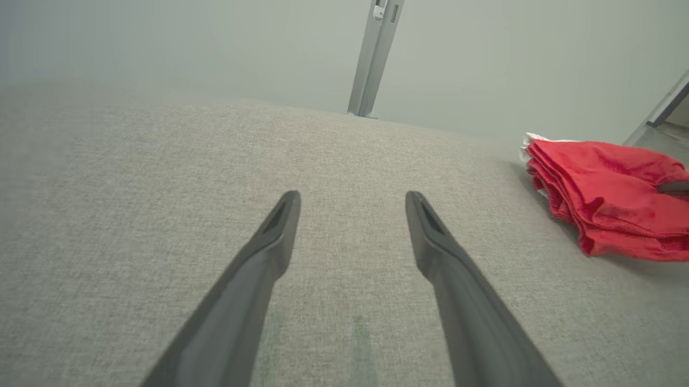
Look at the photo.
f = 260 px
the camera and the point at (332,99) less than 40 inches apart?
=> Yes.
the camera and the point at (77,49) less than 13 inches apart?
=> No.
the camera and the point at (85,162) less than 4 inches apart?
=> No.
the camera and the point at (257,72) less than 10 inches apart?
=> No.
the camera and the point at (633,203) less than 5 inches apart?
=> No.
